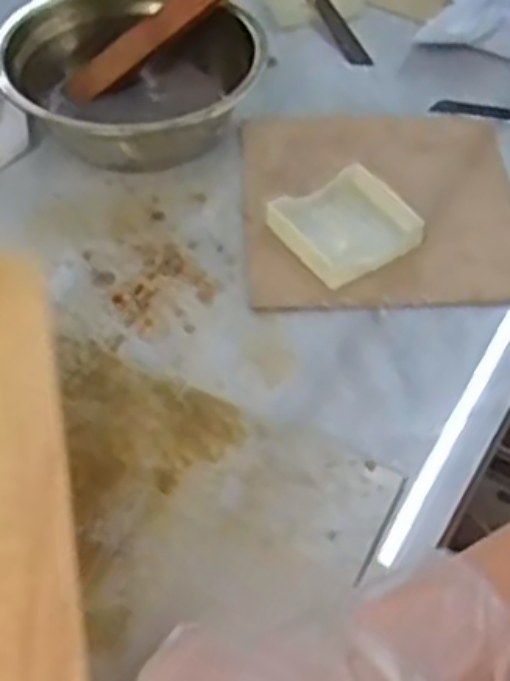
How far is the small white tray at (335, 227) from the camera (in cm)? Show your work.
Endpoints: (290, 252), (400, 197)
True span ≈ 7.7 cm
Span in pixels = √((400 − 290)² + (252 − 197)²) = 123 px
Focal length ≈ 1000 px
Distance from the camera = focal length × true span / span in pixels = 1000 × 7.7 / 123 = 62.6 cm
